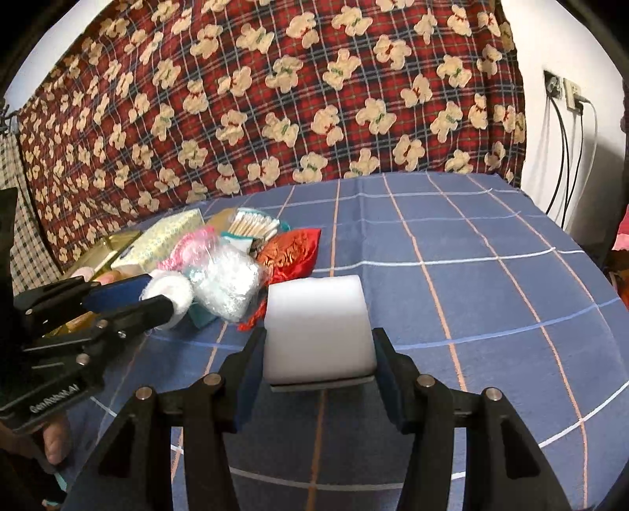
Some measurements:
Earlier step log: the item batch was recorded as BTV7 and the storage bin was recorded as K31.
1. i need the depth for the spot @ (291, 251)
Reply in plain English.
The spot @ (291, 251) is at a depth of 21.9cm.
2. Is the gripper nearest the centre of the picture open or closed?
Closed on an object
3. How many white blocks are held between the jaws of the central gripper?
One
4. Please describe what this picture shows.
A black gripper holds a white block above a blue checked cloth, with a pile of small packaged items behind it, a red plaid teddy-bear fabric in the background and part of another gripper at the left.
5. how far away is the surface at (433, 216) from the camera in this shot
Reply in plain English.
The surface at (433, 216) is at a depth of 28.6cm.
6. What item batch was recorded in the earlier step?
BTV7
